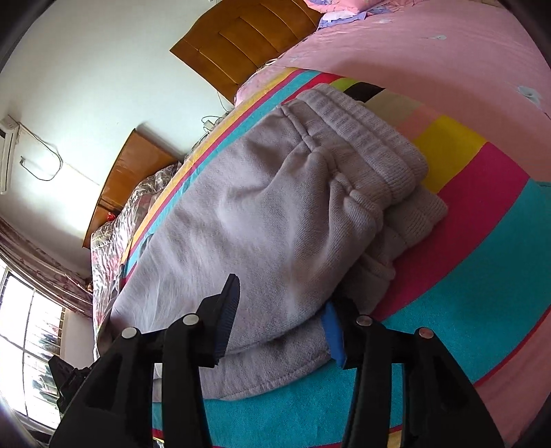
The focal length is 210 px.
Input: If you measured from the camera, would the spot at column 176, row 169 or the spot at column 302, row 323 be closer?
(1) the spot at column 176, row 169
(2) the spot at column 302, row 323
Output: 2
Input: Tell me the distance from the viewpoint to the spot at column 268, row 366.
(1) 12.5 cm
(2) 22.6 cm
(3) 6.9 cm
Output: 1
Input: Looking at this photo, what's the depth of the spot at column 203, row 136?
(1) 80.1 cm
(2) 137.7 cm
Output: 2
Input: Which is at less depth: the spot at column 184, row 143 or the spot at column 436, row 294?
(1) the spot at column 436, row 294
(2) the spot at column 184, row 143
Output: 1
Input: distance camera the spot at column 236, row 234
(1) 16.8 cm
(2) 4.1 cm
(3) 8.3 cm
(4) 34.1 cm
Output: 1
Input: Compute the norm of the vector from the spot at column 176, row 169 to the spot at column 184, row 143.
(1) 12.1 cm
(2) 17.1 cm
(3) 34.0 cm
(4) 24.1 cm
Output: 4
